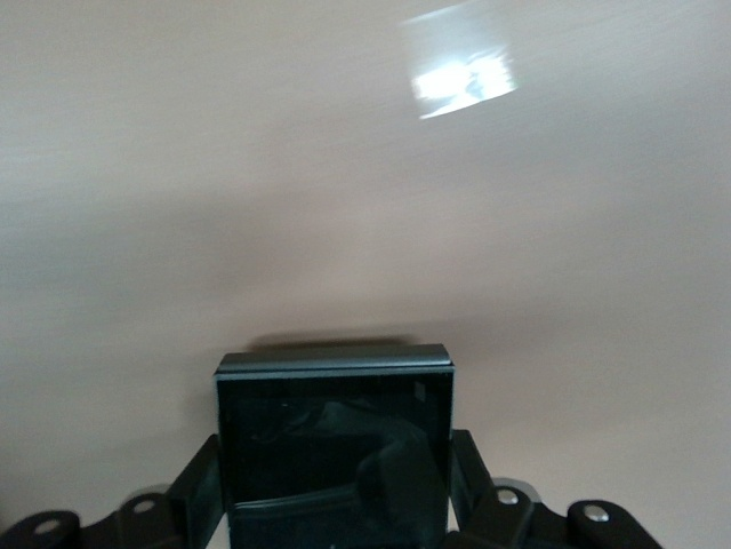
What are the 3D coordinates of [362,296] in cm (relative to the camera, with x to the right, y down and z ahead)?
(-0.2, 0.6, 15.4)

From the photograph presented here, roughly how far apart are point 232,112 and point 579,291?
0.138 meters

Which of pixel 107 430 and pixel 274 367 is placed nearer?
pixel 274 367

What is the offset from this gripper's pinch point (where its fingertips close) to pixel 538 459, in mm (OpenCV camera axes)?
(82, 13, 20)

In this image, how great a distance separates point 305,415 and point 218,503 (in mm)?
45

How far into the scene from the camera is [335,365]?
130 millimetres

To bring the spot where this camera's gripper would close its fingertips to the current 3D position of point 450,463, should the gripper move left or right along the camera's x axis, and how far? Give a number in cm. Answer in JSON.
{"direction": "right", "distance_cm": 3.6}

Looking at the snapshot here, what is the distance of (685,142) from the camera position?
0.530 ft

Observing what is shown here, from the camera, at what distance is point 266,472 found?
5.17 inches

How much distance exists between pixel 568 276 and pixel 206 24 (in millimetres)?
147

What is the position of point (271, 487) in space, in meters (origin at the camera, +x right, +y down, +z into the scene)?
(-0.029, 0.063, 0.132)

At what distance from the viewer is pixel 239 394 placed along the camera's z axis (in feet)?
0.414

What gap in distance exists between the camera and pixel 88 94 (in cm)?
12.4

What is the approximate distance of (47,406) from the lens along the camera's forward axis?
14.3cm

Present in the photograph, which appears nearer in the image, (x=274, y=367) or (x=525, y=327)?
(x=274, y=367)

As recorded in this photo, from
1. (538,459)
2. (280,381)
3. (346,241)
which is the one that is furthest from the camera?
(538,459)

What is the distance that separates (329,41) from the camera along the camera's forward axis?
0.132 meters

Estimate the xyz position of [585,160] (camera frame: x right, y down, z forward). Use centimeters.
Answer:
(7.7, -4.2, 15.6)

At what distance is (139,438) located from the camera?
0.151 meters

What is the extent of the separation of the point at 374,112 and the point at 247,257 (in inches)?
2.43

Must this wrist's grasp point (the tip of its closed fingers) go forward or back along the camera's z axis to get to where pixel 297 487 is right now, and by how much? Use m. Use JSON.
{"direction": "back", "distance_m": 0.031}

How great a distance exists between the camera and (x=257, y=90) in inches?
5.21

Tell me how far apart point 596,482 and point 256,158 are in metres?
0.194

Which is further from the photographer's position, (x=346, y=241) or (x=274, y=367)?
(x=346, y=241)

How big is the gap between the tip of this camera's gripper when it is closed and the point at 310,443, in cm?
3.6

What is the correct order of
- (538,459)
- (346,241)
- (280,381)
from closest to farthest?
(280,381) < (346,241) < (538,459)

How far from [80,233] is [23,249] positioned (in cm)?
1.7
